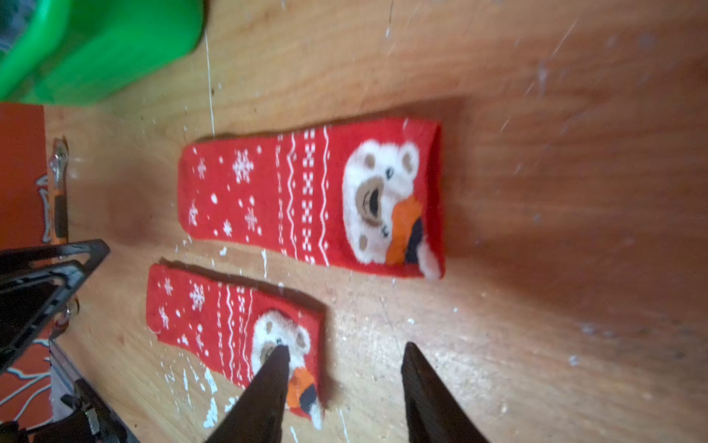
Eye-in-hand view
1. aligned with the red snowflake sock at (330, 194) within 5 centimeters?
yes
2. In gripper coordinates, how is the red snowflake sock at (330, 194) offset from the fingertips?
1.2 centimeters to the left; 2.9 centimeters up; 8.4 centimeters forward
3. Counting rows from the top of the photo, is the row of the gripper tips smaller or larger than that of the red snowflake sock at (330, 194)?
larger
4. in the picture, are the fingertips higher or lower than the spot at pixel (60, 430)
higher
